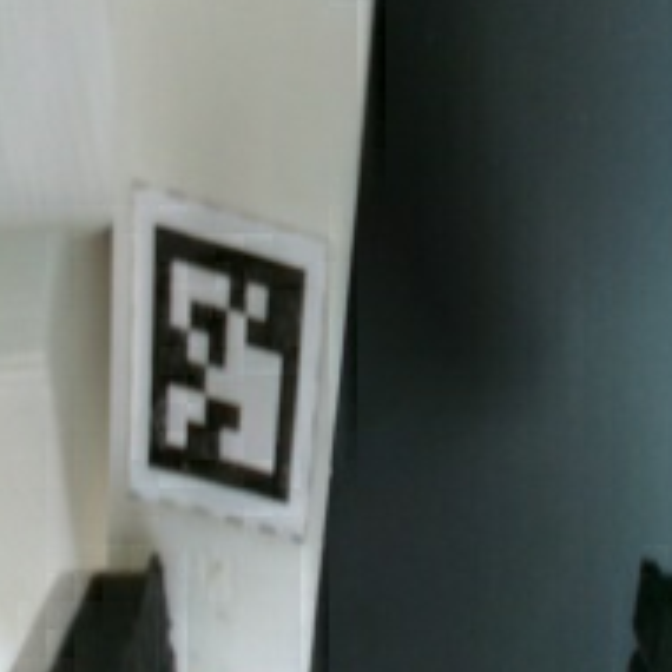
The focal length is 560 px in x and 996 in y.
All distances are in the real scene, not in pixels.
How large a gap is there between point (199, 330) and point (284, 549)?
0.02 m

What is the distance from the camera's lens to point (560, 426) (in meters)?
0.11

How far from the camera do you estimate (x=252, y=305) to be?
0.08 m

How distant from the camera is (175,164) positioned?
7.7cm

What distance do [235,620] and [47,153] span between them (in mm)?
49

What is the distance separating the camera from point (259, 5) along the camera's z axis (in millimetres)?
72

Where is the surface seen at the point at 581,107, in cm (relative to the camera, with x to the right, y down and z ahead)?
(4.3, -2.3, 9.6)

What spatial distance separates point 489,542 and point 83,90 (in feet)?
0.28

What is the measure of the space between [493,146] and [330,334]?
0.128ft

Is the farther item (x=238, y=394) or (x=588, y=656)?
(x=588, y=656)

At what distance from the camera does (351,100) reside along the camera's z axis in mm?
73

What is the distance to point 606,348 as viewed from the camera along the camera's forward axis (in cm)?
10.4

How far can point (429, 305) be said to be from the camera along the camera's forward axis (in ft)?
0.34

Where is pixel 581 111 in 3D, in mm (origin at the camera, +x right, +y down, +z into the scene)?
(43, -22, 96)

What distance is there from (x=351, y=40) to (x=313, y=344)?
25mm

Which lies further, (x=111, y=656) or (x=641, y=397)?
(x=641, y=397)

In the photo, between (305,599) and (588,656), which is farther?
(588,656)

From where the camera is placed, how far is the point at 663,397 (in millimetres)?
105

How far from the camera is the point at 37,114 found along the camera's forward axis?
0.08m

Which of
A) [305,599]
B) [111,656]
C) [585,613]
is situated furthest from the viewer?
[585,613]

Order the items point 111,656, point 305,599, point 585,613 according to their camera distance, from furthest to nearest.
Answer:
point 585,613
point 305,599
point 111,656

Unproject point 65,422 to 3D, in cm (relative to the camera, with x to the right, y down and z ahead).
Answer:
(-4.1, 0.7, 8.7)
